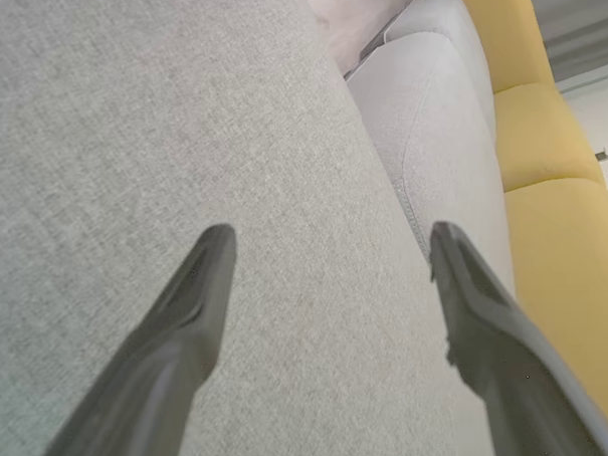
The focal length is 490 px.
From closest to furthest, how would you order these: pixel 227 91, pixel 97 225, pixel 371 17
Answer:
1. pixel 97 225
2. pixel 227 91
3. pixel 371 17

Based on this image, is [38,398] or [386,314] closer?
[38,398]

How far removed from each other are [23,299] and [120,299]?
2.8cm

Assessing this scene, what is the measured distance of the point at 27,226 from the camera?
130 mm

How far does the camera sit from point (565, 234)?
131.3cm

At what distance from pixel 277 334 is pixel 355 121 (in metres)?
0.213

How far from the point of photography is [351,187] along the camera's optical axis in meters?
0.312

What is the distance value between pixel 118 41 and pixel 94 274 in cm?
8.3

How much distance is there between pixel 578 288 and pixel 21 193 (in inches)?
48.02

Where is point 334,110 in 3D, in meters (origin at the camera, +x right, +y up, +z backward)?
(0.021, 0.079, -0.327)

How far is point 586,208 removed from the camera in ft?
4.548

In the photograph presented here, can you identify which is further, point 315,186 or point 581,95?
point 581,95

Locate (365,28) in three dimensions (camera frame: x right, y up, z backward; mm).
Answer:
(246, 799, -1918)

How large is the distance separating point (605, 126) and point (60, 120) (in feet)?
9.447

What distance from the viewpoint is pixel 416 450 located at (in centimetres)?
28.6

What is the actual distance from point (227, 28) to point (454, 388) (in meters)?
0.305

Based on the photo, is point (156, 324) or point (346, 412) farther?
point (346, 412)

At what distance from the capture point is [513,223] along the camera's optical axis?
146.8cm

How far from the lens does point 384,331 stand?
0.290 meters

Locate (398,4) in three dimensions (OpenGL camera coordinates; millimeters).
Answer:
(535, 1265, -2686)

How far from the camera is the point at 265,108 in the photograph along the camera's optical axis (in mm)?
242

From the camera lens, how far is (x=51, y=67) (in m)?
0.145

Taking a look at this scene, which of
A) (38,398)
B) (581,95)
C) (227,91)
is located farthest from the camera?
(581,95)
